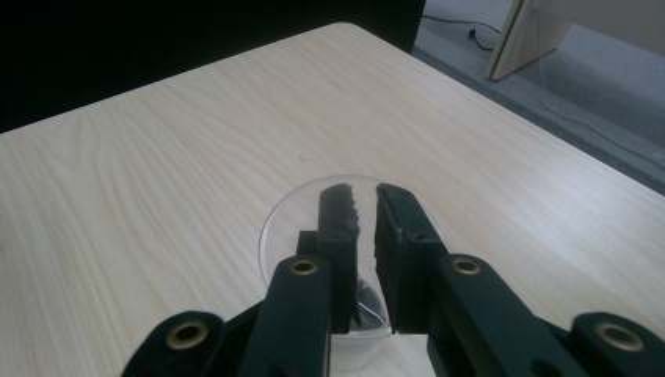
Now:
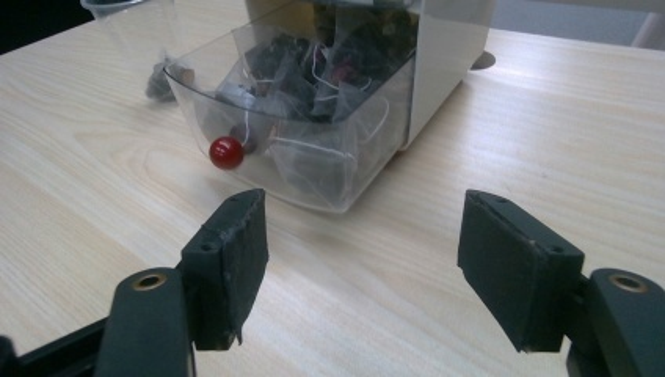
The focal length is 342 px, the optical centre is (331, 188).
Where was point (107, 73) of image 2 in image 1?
[238, 199]
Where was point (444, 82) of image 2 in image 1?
out of view
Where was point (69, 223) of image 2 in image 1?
out of view
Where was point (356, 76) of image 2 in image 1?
out of view
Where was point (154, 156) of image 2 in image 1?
out of view
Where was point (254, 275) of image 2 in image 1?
on the gripper
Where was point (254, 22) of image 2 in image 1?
out of view
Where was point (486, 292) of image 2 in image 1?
on the gripper
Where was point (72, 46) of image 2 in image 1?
[199, 108]
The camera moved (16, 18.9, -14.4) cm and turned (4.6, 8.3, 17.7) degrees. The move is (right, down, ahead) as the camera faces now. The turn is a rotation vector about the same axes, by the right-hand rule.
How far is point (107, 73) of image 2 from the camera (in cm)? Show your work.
Match in image 1: (238, 199)
Lens distortion: small
With the camera's turn undone = (238, 199) rotated by (-4.6, -8.3, -17.7) degrees = (195, 265)
Disparity in y = 265 - 73 = 192 px
Pixels from centre = 265 - 188 = 77 px
Depth = (focal length * move down - pixels from centre * move ahead) / disparity = (342 * 18.9 - 77 * (-14.4)) / 192 = (6463.8 - (-1108.8)) / 192 = 7572.6 / 192 = 39.4 cm
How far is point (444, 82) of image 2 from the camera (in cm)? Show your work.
Match in image 1: out of view, so can't triangulate
Depth: about 24.2 cm
